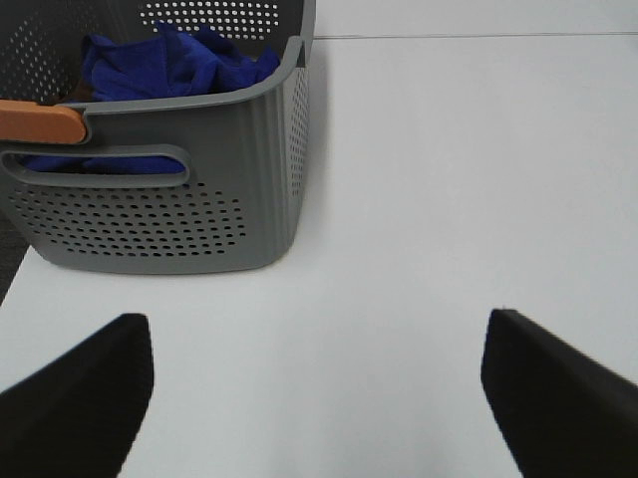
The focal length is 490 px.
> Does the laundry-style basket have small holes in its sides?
Yes, it does.
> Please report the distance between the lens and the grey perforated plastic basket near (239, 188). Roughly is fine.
0.34 meters
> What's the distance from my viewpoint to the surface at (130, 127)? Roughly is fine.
0.29 meters
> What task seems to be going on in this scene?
It looks like fabric items are being taken out of or put into a basket, perhaps for sorting or folding laundry.
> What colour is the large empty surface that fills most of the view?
The surface is white.
